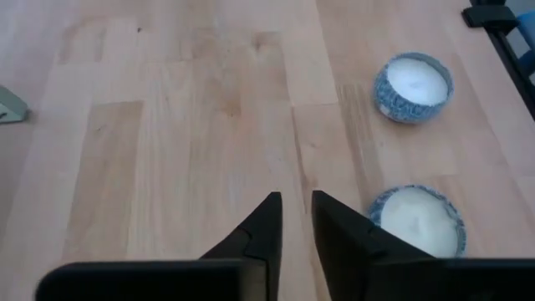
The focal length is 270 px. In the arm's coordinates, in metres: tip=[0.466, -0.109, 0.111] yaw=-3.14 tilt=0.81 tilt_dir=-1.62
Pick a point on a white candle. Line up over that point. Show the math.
White candle: pixel (416, 80)
Where the gripper would land: (276, 242)
Gap right in the image ≈ 0.121 m
Gap up in the image ≈ 0.129 m
Image right, in the arm's axes = (cos(yaw), sin(yaw)) = (cos(-3.14), sin(-3.14)) = (-1.000, -0.002)
Image up, in the arm's axes = (-sin(yaw), cos(yaw)) = (0.002, -1.000)
Move = gap right × image right + gap up × image up = 0.121 × (-1.000, -0.002) + 0.129 × (0.002, -1.000) = (-0.121, -0.129) m
New position = tip + move = (0.466, -0.109) + (-0.121, -0.129) = (0.345, -0.238) m
Distance to move = √((-0.121)² + (-0.129)²) = 0.177 m
Lined up before moving (within 0.02 m)? 0.177 ≥ 0.02, so no
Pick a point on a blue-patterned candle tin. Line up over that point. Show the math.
Blue-patterned candle tin: pixel (407, 112)
Where the gripper would land: (276, 242)
Gap right in the image ≈ 0.111 m
Gap up in the image ≈ 0.102 m
Image right, in the arm's axes = (cos(yaw), sin(yaw)) = (cos(-3.14), sin(-3.14)) = (-1.000, -0.002)
Image up, in the arm's axes = (-sin(yaw), cos(yaw)) = (0.002, -1.000)
Move = gap right × image right + gap up × image up = 0.111 × (-1.000, -0.002) + 0.102 × (0.002, -1.000) = (-0.111, -0.102) m
New position = tip + move = (0.466, -0.109) + (-0.111, -0.102) = (0.355, -0.211) m
Distance to move = √((-0.111)² + (-0.102)²) = 0.151 m
Lined up before moving (within 0.02 m)? 0.151 ≥ 0.02, so no
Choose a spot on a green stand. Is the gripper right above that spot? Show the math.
Green stand: pixel (13, 107)
Where the gripper would land: (276, 242)
Gap right in the image ≈ -0.230 m
Gap up in the image ≈ 0.108 m
Image right, in the arm's axes = (cos(yaw), sin(yaw)) = (cos(-3.14), sin(-3.14)) = (-1.000, -0.002)
Image up, in the arm's axes = (-sin(yaw), cos(yaw)) = (0.002, -1.000)
Move = gap right × image right + gap up × image up = -0.230 × (-1.000, -0.002) + 0.108 × (0.002, -1.000) = (0.230, -0.108) m
New position = tip + move = (0.466, -0.109) + (0.230, -0.108) = (0.696, -0.217) m
Distance to move = √(0.230² + (-0.108)²) = 0.254 m
Lined up (within 0.02 m)? 0.254 ≥ 0.02, so no
